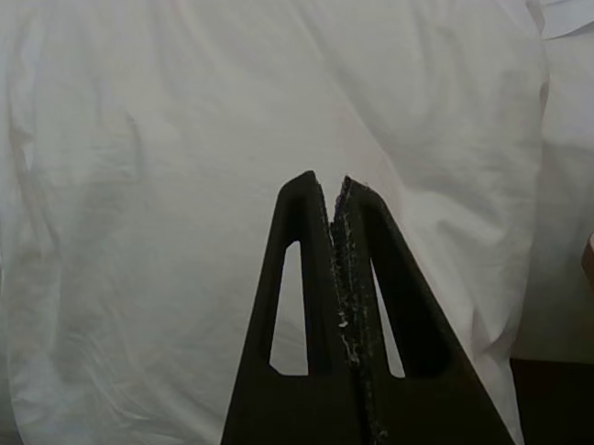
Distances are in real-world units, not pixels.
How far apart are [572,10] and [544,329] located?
9.87 inches

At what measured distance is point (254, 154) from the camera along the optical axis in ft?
1.177

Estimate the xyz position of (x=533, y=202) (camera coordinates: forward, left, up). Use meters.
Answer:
(0.382, -0.153, 0.013)

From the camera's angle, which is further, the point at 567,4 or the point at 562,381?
the point at 562,381

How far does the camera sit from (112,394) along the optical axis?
0.409 m

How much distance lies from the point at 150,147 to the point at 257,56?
9.0 cm

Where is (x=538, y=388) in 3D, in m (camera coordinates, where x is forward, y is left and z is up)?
(0.547, -0.223, -0.153)

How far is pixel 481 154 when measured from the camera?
0.361m

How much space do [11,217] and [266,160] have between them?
0.185 metres

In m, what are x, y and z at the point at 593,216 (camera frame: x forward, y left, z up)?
(0.418, -0.209, 0.004)

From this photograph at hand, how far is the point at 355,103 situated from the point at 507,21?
0.353ft

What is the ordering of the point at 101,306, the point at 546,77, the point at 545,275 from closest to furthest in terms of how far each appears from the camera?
the point at 546,77
the point at 101,306
the point at 545,275

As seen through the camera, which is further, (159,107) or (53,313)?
(53,313)

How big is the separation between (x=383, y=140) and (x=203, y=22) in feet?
0.479

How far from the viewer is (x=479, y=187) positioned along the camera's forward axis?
363 millimetres

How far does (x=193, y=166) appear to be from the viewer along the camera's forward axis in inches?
14.25

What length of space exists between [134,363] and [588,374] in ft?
1.352

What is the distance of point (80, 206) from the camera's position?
38.1 cm

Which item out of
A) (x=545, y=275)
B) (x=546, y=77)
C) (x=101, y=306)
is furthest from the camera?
(x=545, y=275)

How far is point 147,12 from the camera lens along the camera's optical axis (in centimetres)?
40.9

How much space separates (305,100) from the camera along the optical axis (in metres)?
0.369

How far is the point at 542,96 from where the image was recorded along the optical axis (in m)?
0.366
